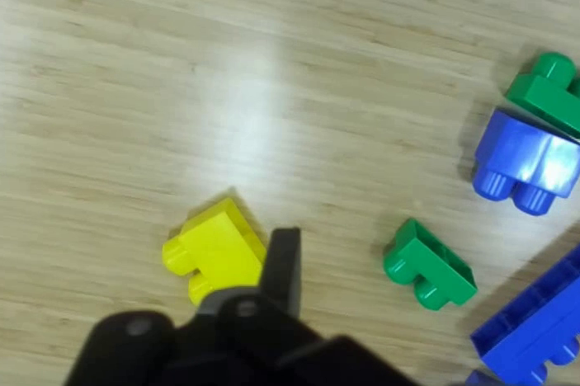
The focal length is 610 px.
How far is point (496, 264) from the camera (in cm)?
45.9
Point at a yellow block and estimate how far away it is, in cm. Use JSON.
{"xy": [214, 249], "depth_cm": 40.0}
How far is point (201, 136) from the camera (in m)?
0.41
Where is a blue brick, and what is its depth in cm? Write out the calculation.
Location: (555, 313)
Edges: (533, 284), (577, 336)
Size in pixels = sqrt((577 - 533)^2 + (336 - 284)^2) = 68 px
Real size ≈ 4.8 cm
Distance = focal length * real size / size in pixels = 610 * 4.8 / 68 = 43.1 cm
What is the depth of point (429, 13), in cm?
39.8
